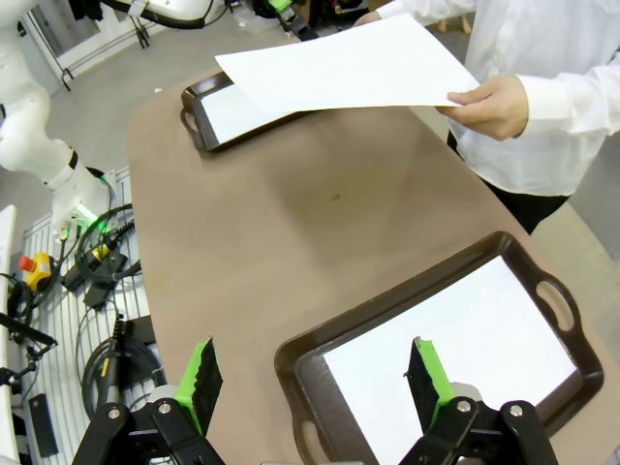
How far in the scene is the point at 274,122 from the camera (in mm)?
672

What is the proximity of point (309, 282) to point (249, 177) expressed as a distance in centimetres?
24.5

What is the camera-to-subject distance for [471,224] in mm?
515

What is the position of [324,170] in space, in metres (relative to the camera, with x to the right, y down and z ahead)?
(0.023, -0.124, 0.614)

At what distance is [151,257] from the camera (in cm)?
57.7

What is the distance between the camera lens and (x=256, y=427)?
0.41 metres

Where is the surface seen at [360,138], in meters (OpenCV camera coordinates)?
(0.095, -0.197, 0.645)

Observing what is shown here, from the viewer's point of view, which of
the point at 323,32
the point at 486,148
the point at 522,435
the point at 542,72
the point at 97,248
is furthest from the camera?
the point at 323,32

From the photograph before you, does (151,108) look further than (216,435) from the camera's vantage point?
Yes

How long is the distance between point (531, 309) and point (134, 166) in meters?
0.82

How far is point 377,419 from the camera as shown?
38.9 centimetres

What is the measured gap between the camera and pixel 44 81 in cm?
293.1

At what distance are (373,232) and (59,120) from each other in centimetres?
360.0

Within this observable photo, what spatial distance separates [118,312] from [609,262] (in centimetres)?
198.9

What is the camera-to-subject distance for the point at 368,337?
17.59 inches

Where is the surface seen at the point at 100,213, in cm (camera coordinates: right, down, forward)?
(-55.7, -7.2, 80.7)

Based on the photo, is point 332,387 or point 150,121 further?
point 150,121

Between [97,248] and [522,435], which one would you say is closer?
[522,435]

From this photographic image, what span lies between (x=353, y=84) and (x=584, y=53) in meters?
0.38

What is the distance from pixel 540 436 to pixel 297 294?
438 millimetres

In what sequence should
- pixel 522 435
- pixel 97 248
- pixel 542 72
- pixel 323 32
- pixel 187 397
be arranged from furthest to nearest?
pixel 323 32 > pixel 97 248 > pixel 542 72 > pixel 187 397 > pixel 522 435

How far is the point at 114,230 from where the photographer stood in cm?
79.7

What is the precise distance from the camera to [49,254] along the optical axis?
0.80 metres
